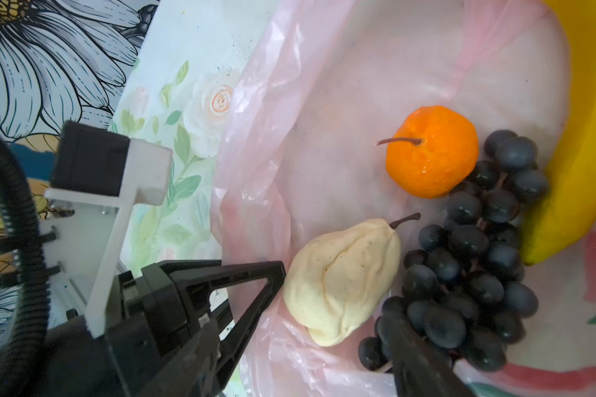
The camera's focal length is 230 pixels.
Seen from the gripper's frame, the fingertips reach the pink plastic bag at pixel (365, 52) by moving 5.6 cm right, 10.5 cm up and 17.4 cm forward.
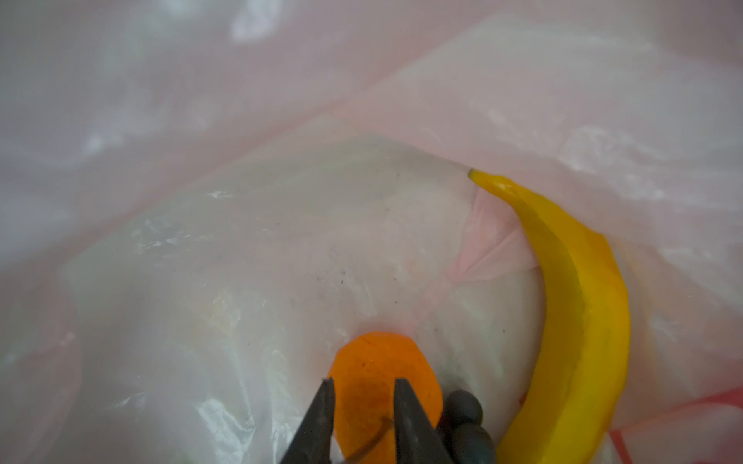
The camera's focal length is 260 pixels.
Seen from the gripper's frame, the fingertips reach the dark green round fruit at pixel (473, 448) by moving 4.9 cm right, 3.9 cm down and 0.3 cm forward.
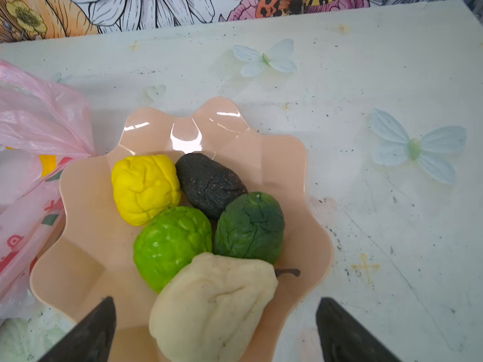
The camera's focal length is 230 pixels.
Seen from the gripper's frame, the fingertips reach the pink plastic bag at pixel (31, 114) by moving 19.7 cm left, 3.8 cm up and 19.0 cm forward.
